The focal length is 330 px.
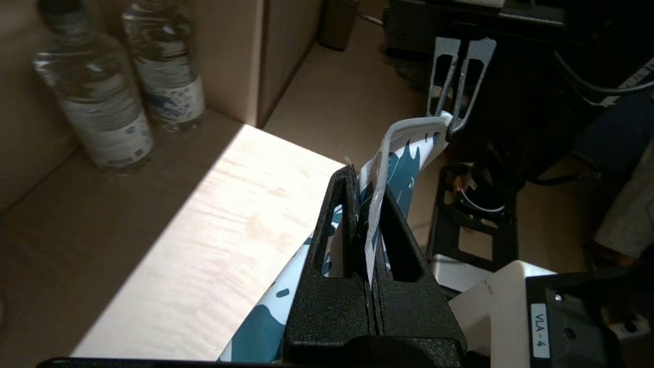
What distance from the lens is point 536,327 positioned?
0.811 feet

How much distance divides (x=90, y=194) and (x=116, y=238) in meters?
0.07

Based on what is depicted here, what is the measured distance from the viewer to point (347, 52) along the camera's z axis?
1.88m

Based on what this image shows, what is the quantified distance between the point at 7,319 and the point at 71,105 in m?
0.20

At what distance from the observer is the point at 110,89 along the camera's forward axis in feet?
1.00

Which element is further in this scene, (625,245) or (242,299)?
(625,245)

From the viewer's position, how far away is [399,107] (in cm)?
177.8

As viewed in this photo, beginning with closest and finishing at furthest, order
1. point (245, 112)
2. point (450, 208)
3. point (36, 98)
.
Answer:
point (36, 98), point (245, 112), point (450, 208)

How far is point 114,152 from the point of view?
13.93 inches

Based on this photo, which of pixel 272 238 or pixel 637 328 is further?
pixel 637 328

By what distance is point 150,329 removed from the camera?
0.31 m

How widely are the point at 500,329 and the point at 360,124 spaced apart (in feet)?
4.61

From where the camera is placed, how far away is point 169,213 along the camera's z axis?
1.242ft

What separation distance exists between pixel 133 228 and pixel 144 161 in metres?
0.08

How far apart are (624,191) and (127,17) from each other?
5.678 ft

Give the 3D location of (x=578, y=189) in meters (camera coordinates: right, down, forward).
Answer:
(1.291, 0.011, 1.725)

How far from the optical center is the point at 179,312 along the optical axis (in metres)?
0.32

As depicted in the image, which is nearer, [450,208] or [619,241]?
[450,208]

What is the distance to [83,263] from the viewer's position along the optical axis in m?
0.33

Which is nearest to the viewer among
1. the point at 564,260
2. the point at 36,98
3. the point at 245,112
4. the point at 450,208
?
the point at 36,98

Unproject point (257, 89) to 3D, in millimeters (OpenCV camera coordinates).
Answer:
(-93, -125, 427)

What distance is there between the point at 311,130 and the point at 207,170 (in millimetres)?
1113

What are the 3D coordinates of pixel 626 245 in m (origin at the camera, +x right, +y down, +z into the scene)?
(1.189, 0.235, 1.332)
